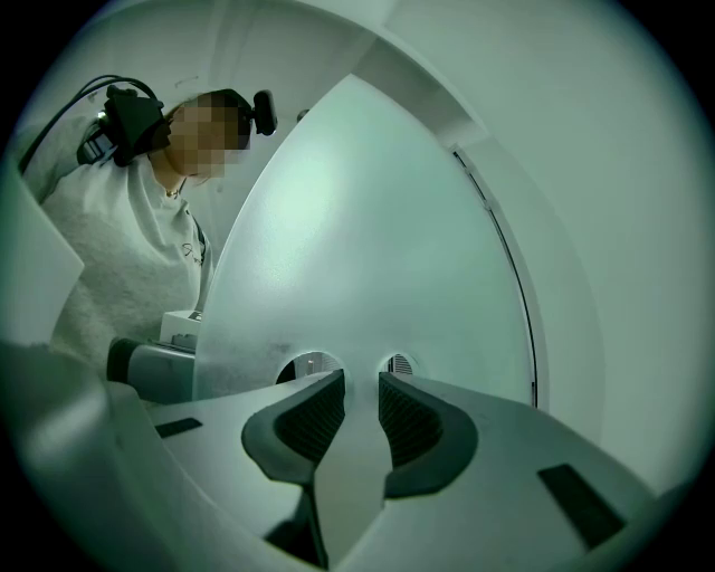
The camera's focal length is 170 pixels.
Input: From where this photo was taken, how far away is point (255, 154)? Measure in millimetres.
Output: About 2051 millimetres
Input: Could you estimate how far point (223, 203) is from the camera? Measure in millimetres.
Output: About 2462 millimetres
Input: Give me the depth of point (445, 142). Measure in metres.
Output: About 0.977 metres
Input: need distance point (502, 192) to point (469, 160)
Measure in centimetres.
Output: About 36.4 centimetres
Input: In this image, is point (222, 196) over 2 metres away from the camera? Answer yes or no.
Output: Yes
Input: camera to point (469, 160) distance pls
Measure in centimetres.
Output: About 78.8 centimetres
